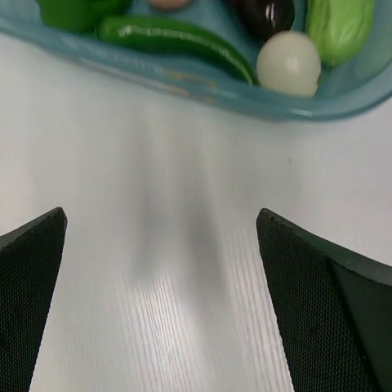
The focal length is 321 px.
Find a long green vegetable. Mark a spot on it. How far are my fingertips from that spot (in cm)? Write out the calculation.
Where the fingertips would meet: at (158, 234), depth ~ 14.9 cm
Long green vegetable: at (174, 37), depth ~ 28.2 cm
Ahead = object depth - fingertip depth = 28.2 - 14.9 = 13.3 cm
Right of the fingertips ~ 1.3 cm
Down from the fingertips ~ -16.0 cm
Straight-line distance = sqrt(ahead**2 + right**2 + down**2) = sqrt(13.3**2 + 1.3**2 + (-16.0)**2) = 20.8 cm
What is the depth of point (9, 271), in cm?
10.0
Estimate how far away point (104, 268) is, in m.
0.282
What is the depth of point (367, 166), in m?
0.273
